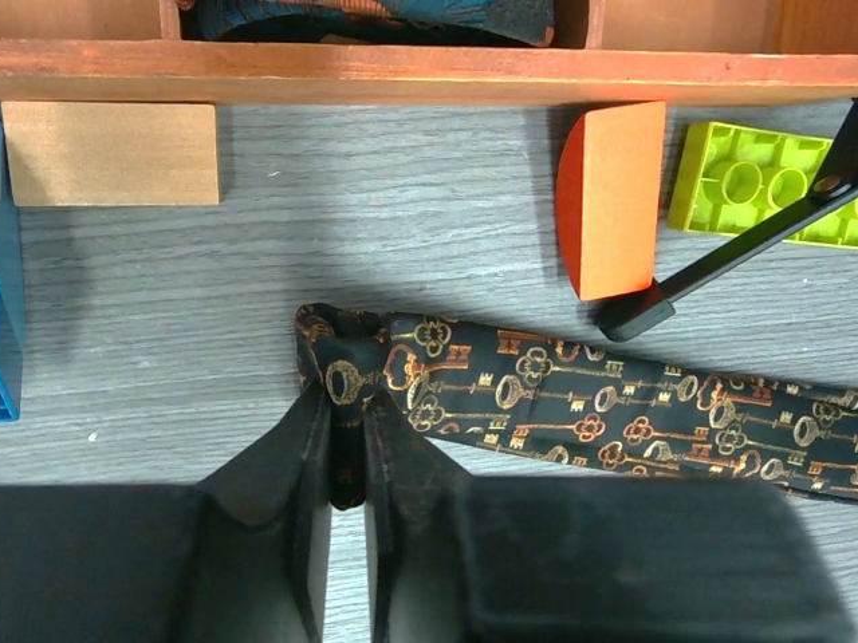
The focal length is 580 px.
How long is the orange block, as best you can tell?
A. 5cm
B. 1cm
C. 3cm
A.
The orange block less wide than 6.9cm?
A. No
B. Yes
B.
Depth reading at the cloth near (511,391)?
A. 8cm
B. 18cm
B.
Taking depth into account, what's the distance between the orange block near (609,174) and the cloth near (511,391)?
A. 14cm
B. 30cm
C. 7cm
C.
